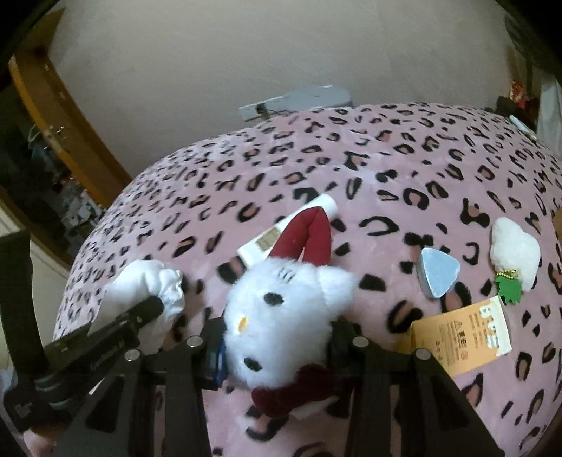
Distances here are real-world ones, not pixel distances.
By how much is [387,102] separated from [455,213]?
3.323ft

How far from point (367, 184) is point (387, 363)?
222 millimetres

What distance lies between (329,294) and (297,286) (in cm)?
1.4

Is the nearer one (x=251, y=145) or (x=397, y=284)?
(x=397, y=284)

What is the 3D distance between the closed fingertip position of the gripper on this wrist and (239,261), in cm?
10.5

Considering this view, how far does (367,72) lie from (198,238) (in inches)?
41.83

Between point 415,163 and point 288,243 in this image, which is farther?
point 415,163

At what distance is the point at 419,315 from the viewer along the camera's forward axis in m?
0.142

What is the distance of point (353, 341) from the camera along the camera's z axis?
0.074 metres

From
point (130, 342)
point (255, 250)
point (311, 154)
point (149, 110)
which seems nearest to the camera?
point (130, 342)

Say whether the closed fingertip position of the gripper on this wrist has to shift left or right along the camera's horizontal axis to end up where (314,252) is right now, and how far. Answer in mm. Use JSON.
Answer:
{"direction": "right", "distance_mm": 19}

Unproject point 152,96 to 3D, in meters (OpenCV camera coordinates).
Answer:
(-0.738, -0.875, 0.907)

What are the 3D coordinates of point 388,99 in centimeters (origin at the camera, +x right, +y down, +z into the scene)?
(56.8, -72.6, 80.7)

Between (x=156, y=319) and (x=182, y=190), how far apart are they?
291 mm

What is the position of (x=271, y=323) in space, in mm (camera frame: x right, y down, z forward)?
(-2, 30, 77)

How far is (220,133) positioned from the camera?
3.731 feet

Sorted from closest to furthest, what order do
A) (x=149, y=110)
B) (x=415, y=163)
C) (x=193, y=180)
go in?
(x=415, y=163), (x=193, y=180), (x=149, y=110)

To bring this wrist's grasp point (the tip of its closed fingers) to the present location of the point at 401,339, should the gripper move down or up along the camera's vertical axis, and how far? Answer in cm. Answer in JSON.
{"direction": "down", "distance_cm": 3.9}

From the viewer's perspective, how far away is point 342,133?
0.333 metres

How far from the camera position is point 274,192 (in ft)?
0.896

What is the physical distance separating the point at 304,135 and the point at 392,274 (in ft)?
0.986

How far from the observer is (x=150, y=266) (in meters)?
0.182

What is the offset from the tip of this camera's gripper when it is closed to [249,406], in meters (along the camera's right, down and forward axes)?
(-0.023, 0.098, 0.011)

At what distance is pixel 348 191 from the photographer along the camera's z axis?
0.234 metres

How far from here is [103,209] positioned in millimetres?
1378

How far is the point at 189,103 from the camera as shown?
3.174ft

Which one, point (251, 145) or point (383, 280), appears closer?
point (383, 280)
